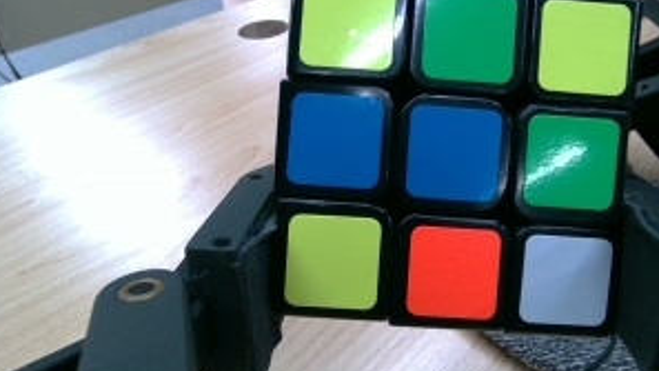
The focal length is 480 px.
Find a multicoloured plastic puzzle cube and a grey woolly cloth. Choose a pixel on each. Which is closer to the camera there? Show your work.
Multicoloured plastic puzzle cube: at (455, 94), depth ≈ 8.6 cm
Grey woolly cloth: at (558, 358), depth ≈ 17.8 cm
Comparison: 8.6 < 17.8
Answer: multicoloured plastic puzzle cube
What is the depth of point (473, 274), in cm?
8.5
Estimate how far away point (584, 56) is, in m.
0.084
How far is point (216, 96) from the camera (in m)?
0.365
